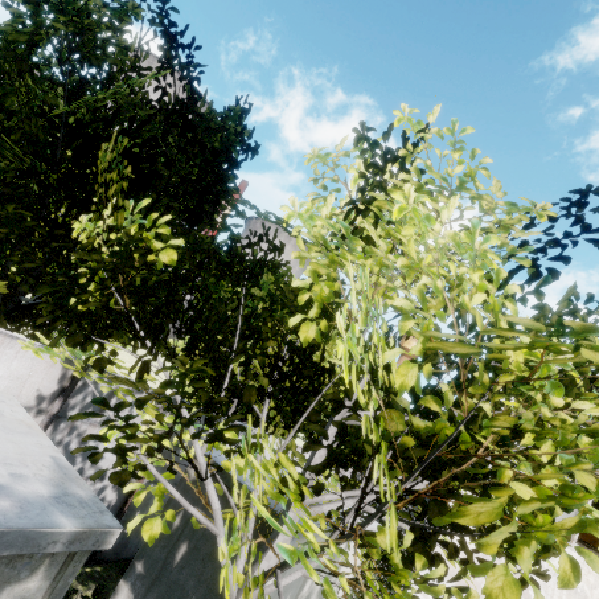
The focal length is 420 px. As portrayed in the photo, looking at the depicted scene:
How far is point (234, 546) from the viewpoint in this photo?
267 cm

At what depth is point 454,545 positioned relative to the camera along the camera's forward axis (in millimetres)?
4157

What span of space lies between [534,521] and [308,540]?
1.25m

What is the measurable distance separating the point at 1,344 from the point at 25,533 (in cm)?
407

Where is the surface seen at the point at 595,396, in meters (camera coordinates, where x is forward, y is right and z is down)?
(2.02, 1.32, 0.43)

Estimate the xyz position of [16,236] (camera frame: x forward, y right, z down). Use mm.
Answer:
(2995, -2125, -477)

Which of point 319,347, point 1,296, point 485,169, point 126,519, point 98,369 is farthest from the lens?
point 319,347

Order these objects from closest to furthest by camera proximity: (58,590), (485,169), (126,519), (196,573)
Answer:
(58,590) < (485,169) < (196,573) < (126,519)

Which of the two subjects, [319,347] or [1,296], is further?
[319,347]

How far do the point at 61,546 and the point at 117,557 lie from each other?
7769 mm

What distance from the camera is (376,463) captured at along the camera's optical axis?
1915mm

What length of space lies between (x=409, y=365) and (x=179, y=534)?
6210 mm

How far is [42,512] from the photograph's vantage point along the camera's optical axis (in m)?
2.76

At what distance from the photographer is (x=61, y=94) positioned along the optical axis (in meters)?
8.81

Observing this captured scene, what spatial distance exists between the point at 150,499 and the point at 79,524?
7.18 metres

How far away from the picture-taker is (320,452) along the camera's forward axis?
4.78 meters

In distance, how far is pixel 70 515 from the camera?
2.93 metres

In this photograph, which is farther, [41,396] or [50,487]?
[41,396]

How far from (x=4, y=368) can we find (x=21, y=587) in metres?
3.97

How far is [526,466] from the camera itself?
2.55m

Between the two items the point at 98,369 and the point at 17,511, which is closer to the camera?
the point at 17,511

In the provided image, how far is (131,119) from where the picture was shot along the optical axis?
190 inches

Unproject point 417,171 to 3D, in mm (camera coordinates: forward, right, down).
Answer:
(3948, 1053, -1173)
